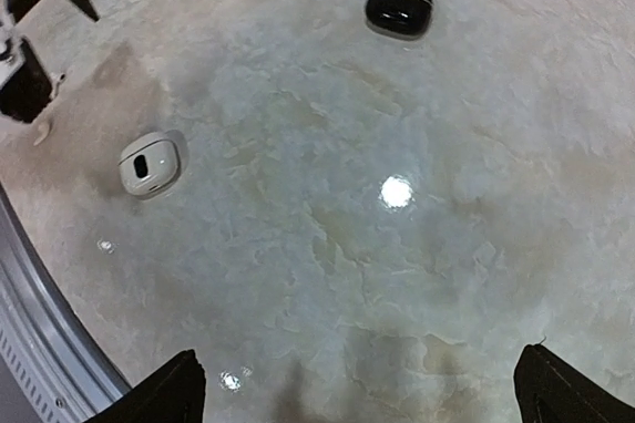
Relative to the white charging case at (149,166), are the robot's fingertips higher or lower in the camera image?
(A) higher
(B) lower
B
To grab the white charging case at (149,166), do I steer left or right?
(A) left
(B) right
A
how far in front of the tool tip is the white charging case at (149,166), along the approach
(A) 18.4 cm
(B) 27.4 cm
A
